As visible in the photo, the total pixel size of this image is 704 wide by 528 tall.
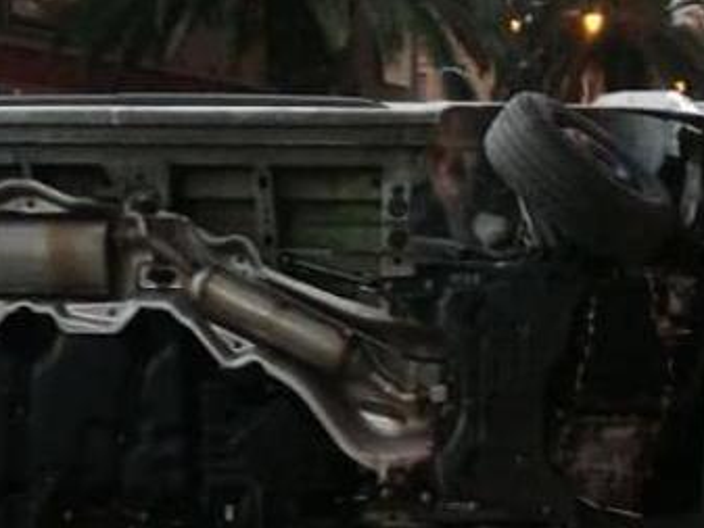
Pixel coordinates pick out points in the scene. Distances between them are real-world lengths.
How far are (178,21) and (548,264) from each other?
2099 centimetres

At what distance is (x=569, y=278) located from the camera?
5.33 m

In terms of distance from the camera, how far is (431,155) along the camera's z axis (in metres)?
5.54

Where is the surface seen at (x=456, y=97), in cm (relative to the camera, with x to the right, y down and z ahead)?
(46, -74, 718)

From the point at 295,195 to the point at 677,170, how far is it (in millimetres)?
1330

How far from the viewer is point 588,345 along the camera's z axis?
5.40m

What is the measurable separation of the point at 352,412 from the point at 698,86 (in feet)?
125

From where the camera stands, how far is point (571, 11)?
4065 cm

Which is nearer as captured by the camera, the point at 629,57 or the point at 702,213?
the point at 702,213

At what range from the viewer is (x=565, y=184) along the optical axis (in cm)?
516

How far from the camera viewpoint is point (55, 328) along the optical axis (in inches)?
229

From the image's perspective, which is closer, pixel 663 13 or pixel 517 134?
pixel 517 134

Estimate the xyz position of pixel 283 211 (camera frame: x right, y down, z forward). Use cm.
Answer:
(-24, -18, 573)

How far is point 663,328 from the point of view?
18.1 feet

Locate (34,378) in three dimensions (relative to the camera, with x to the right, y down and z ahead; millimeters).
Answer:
(-1127, 408, 5744)

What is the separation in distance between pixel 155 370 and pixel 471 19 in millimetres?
21726

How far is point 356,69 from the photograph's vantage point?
26734 millimetres

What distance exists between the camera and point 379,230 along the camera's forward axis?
567cm

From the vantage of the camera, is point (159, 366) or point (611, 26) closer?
point (159, 366)

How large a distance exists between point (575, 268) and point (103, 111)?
5.72 ft

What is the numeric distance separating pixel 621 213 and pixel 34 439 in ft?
7.21
